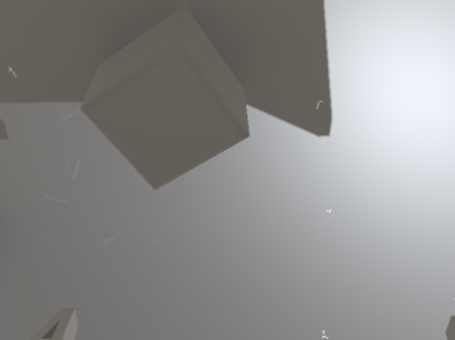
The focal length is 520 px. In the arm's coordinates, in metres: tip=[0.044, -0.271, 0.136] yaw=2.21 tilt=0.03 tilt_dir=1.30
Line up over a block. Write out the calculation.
Block: pixel (168, 101)
Spot straight below the gripper: (247, 189)
Offset right in the picture ≈ -0.021 m
Offset up in the picture ≈ 0.047 m
Picture right, in the arm's axes = (cos(yaw), sin(yaw)) = (cos(2.21), sin(2.21)) = (-0.597, 0.803)
Picture up, in the arm's axes = (-sin(yaw), cos(yaw)) = (-0.803, -0.597)
Move = offset right × picture right + offset up × picture up = -0.021 × (-0.597, 0.803) + 0.047 × (-0.803, -0.597) = (-0.025, -0.045) m
Target = tip + move = (0.044, -0.271) + (-0.025, -0.045) = (0.019, -0.316) m
Length of the move = √((-0.025)² + (-0.045)²) = 0.051 m
Lined up before the move (within 0.02 m)? 0.051 ≥ 0.02, so no
